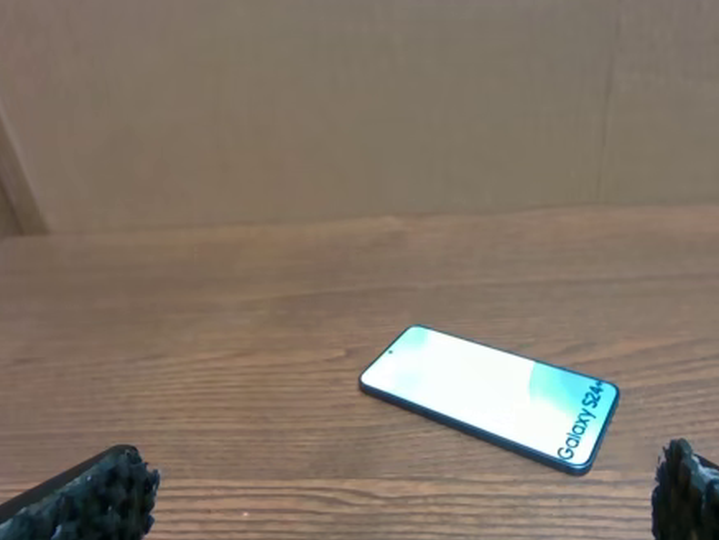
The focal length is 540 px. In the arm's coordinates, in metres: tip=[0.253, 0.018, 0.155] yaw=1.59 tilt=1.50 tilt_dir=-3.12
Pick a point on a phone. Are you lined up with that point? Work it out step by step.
Phone: pixel (489, 397)
Spot straight below the gripper: below the image
Offset right in the image: about 0.042 m
Offset up in the image: about 0.192 m
Image right, in the arm's axes = (cos(yaw), sin(yaw)) = (cos(1.59), sin(1.59)) = (-0.019, 1.000)
Image up, in the arm's axes = (-sin(yaw), cos(yaw)) = (-1.000, -0.019)
Move = offset right * image right + offset up * image up = 0.042 * (-0.019, 1.000) + 0.192 * (-1.000, -0.019) = (-0.193, 0.038) m
Goal = tip + move = (0.253, 0.018) + (-0.193, 0.038) = (0.060, 0.056) m
Distance to move = sqrt((-0.193)^2 + 0.038^2) = 0.197 m
Lined up (within 0.02 m)? 0.197 >= 0.02, so no
